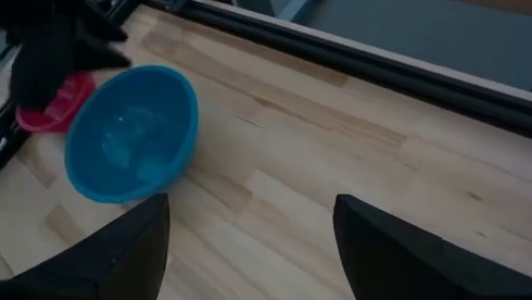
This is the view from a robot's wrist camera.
**Question:** Check whether the bowl near x=133, y=130 lies right of the TCP.
**Answer:** no

**Question:** Is the bowl near x=133, y=130 beyond where the jaws end up after a 10 cm advance along their pointing direction?
**Answer:** yes

